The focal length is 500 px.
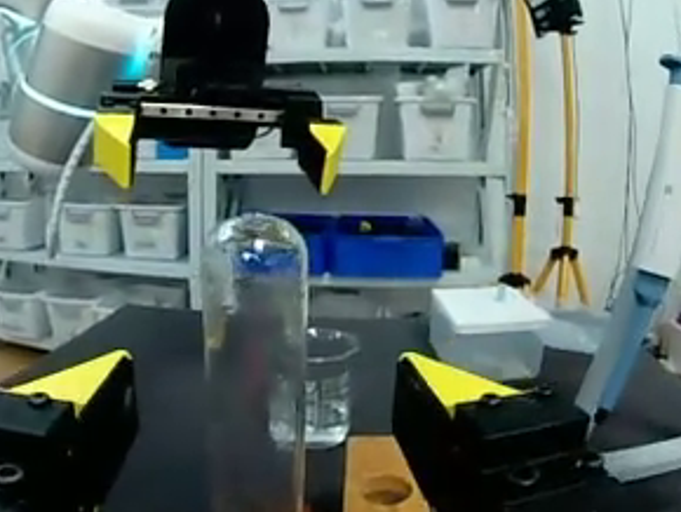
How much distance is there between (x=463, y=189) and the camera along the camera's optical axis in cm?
230.8

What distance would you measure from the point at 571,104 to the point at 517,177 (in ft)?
1.507

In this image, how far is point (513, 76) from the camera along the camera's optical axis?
163.6 cm

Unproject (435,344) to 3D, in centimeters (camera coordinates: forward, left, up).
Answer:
(56.0, -11.0, -10.2)

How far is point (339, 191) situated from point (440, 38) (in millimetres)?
902

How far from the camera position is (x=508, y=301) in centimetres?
52.6

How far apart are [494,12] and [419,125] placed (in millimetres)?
534

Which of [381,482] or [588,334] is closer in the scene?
[381,482]

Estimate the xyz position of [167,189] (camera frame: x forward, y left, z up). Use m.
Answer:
(2.336, 0.853, 0.324)

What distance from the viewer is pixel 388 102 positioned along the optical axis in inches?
84.94

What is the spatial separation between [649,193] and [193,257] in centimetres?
182.1

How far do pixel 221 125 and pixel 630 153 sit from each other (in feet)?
8.383

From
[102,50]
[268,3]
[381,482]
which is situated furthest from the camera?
[268,3]

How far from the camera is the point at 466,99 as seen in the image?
5.474ft

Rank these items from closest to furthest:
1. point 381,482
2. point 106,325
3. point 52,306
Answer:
point 381,482, point 106,325, point 52,306

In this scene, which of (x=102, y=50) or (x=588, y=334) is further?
(x=588, y=334)

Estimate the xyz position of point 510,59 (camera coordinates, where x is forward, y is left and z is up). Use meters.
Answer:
(1.649, -0.648, 0.692)

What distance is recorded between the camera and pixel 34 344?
2004 mm

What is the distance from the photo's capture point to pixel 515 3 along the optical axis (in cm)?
157.3

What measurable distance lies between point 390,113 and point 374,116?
0.927 feet

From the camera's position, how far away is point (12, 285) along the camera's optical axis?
2107 mm

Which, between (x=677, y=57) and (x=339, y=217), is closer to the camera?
(x=677, y=57)

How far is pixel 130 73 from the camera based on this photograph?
394 millimetres
